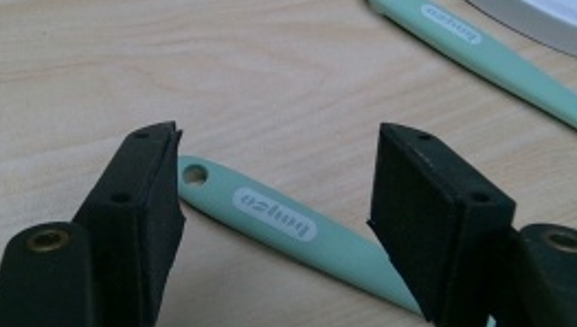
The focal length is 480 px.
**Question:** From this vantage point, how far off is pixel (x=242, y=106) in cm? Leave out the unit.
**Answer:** 15.3

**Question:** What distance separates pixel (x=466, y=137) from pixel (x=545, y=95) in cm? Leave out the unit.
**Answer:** 3.5

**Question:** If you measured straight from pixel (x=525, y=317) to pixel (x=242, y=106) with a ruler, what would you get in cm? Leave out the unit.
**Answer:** 10.2

